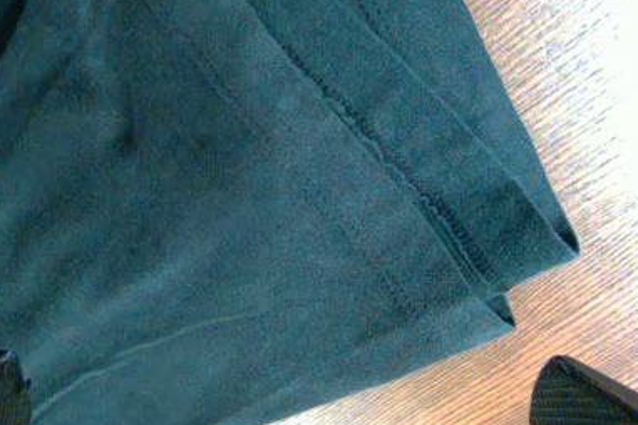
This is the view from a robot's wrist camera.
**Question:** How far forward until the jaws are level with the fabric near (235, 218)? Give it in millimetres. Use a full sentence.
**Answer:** Depth-wise, along the approach, the fabric near (235, 218) lies in front of the fingers by 97 mm.

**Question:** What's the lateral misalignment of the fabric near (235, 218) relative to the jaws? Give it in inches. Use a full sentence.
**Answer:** To be in line with the fabric near (235, 218), the fingertips should slide 0.6 in left.

